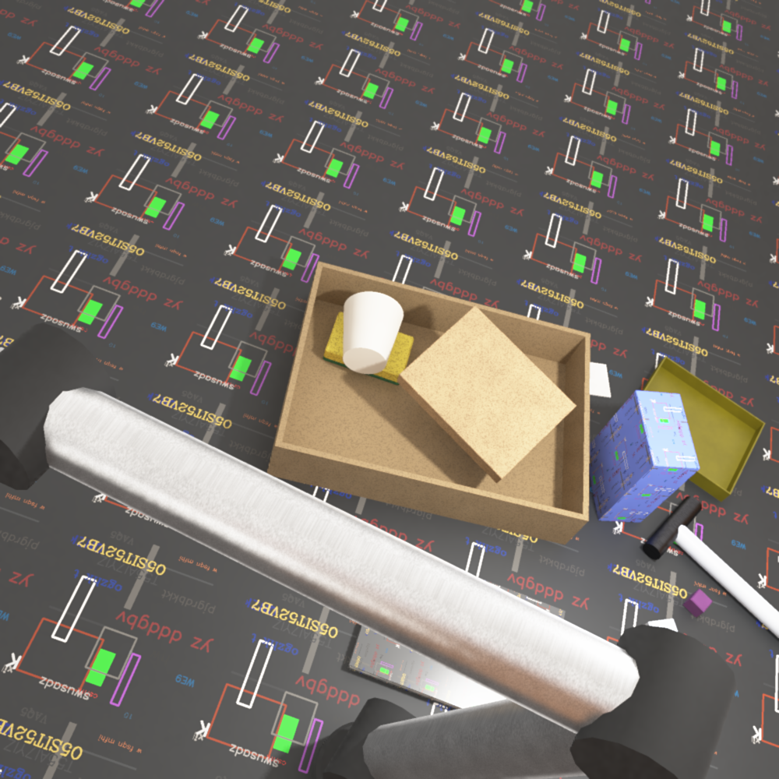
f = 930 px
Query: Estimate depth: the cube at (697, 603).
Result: 119.9 centimeters.
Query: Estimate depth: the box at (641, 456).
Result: 115.8 centimeters.
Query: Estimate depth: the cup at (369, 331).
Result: 123.7 centimeters.
